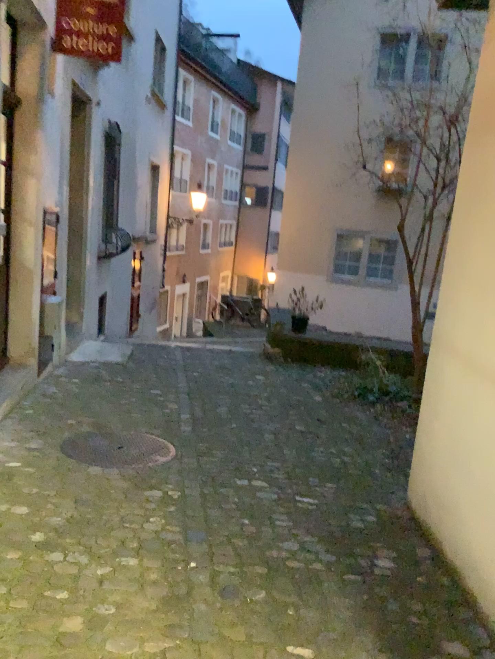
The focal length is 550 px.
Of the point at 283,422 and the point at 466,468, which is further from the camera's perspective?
the point at 283,422

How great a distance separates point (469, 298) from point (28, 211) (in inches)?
136

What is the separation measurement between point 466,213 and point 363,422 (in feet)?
9.44

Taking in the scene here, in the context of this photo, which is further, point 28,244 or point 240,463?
point 28,244

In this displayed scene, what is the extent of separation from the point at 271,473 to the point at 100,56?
305 cm

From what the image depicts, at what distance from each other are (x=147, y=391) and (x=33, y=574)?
2.66 m

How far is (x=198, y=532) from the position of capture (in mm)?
2559

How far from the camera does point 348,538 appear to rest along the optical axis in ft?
8.82

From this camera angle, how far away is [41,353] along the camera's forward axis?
4816mm

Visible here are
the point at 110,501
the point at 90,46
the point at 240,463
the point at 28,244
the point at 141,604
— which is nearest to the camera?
the point at 141,604

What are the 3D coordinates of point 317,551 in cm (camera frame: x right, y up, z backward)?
(32, -105, -251)

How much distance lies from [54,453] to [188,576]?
1.40 metres

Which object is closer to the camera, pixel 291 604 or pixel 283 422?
pixel 291 604

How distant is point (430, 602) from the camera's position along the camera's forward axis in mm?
2223

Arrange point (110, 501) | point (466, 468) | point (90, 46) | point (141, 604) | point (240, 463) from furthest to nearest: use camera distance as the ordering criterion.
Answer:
1. point (90, 46)
2. point (240, 463)
3. point (110, 501)
4. point (466, 468)
5. point (141, 604)

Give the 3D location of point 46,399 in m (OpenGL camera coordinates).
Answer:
(-1.54, -0.59, -4.20)

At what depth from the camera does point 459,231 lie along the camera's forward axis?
2516 mm

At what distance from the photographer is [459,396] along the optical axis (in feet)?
8.09

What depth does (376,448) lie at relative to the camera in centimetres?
410

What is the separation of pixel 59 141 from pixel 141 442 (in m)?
2.86

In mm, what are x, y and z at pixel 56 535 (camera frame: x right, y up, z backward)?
(-825, -928, -2369)

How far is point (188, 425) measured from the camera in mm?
4215

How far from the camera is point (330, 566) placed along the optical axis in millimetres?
2387
